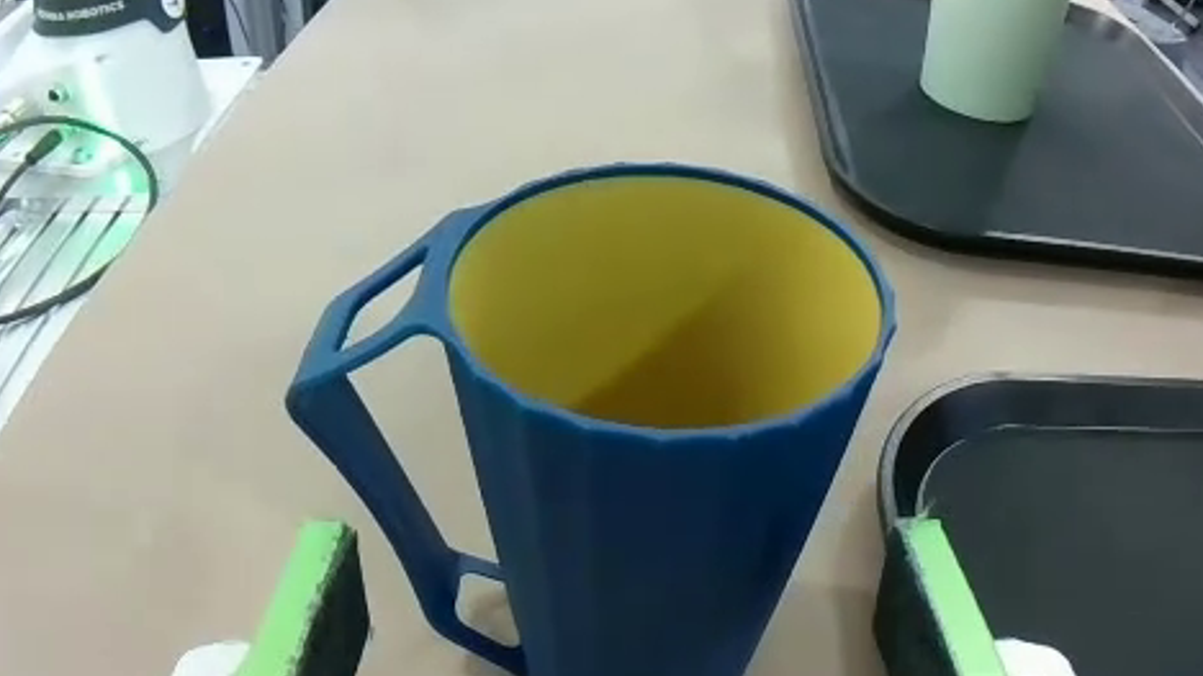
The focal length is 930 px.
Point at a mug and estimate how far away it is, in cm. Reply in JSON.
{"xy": [667, 332], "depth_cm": 20.3}
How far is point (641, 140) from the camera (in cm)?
43.3
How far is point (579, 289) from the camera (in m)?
0.192
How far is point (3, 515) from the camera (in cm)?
24.4
